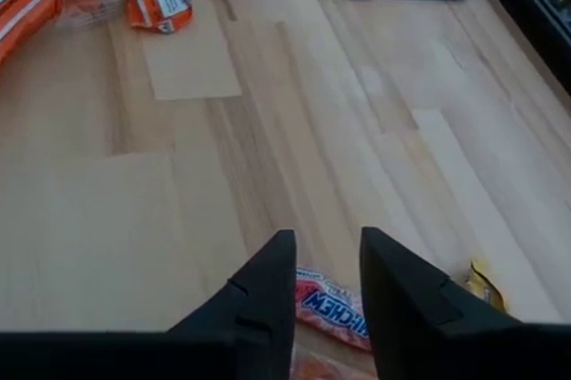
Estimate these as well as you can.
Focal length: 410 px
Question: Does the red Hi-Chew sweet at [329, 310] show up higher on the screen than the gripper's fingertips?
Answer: No.

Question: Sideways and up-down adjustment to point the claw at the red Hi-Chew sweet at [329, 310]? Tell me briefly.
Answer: Shift 8 millimeters right and 44 millimeters down.

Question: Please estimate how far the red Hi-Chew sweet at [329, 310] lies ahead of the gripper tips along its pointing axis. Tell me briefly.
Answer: 27 millimeters from the fingertips.

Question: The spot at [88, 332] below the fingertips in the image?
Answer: Yes.

